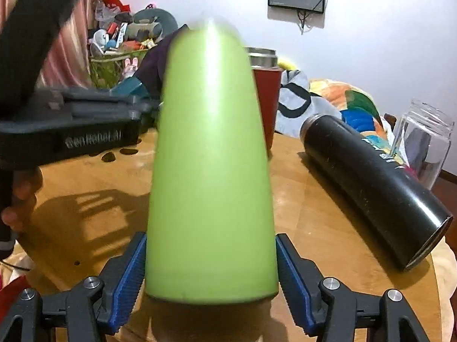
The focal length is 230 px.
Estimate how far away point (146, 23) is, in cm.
162.4
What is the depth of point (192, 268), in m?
0.087
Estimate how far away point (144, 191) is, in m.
0.230
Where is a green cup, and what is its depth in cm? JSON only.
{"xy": [210, 224], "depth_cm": 9.3}
